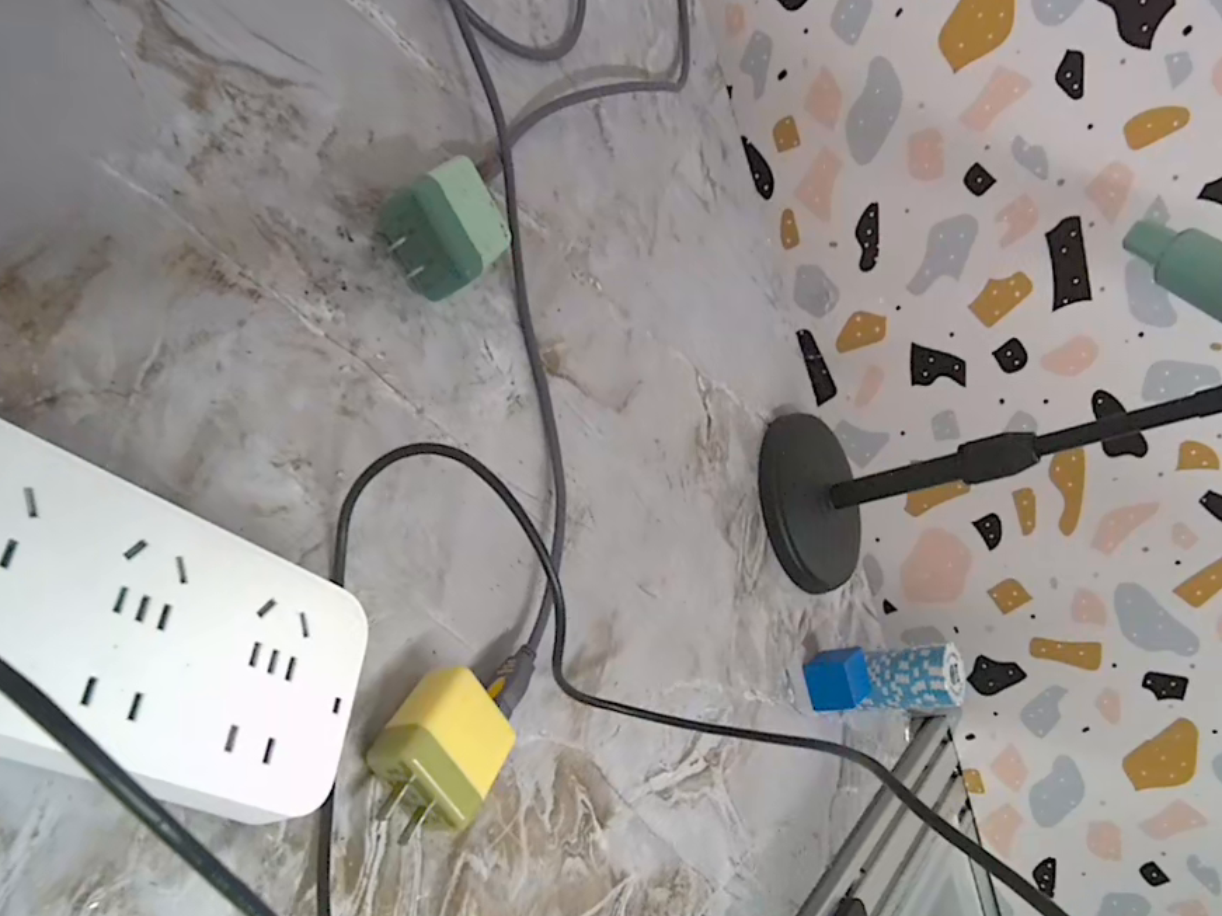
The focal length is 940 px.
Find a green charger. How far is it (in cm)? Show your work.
Location: (446, 230)
Opposite edges: (398, 262), (491, 199)
Apparent span = sqrt((491 - 398)**2 + (262 - 199)**2) = 112 px
Real span ~ 4.7 cm
Depth = focal length * real span / apparent span = 940 * 4.7 / 112 = 39.4 cm
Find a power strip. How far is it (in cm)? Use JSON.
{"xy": [184, 640], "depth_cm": 27.6}
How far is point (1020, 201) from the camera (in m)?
0.640
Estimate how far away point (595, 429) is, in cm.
48.3
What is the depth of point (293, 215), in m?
0.360
